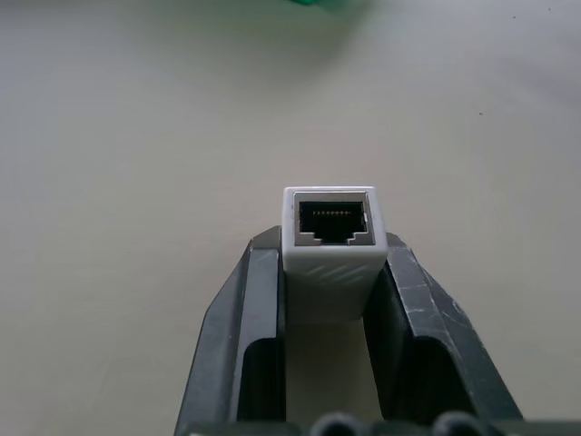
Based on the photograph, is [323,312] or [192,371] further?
[323,312]

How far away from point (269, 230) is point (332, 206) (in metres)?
0.016

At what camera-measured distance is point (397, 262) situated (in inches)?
2.91

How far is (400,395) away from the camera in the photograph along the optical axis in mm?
66

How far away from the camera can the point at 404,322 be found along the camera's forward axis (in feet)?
0.204

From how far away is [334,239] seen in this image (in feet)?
0.267

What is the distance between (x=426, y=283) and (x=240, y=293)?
0.116 feet

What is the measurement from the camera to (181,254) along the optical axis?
0.347 feet

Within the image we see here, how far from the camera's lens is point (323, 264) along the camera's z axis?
0.071 meters

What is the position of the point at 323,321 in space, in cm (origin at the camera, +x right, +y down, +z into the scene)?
(0.8, 2.5, 8.7)

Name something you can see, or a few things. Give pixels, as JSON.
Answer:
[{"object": "white coupler", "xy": [329, 237]}]

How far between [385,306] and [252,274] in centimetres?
2.7

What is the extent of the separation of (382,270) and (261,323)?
0.090ft

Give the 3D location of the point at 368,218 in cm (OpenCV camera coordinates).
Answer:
(1.6, 0.0, 7.5)

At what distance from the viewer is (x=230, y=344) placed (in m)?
0.060

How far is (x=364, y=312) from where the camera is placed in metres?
0.084
